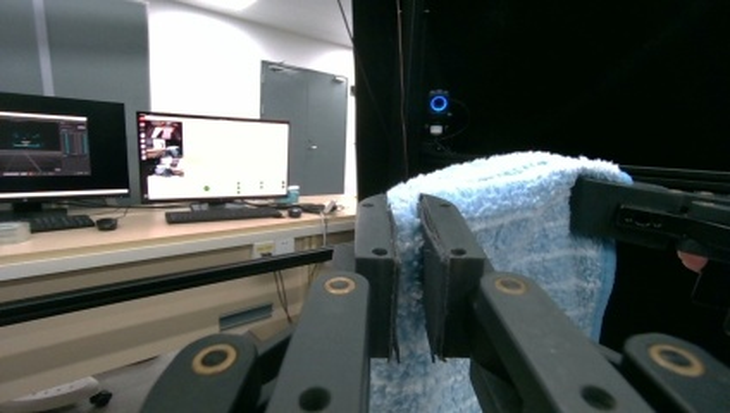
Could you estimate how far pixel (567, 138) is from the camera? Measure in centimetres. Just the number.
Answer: 105.9
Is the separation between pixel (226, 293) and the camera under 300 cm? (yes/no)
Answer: Yes
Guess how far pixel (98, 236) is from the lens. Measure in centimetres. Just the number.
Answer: 118.3
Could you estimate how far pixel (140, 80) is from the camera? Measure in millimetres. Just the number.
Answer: 1615
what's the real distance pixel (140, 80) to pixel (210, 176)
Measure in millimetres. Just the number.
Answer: 525
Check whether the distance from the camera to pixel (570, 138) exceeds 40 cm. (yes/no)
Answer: Yes
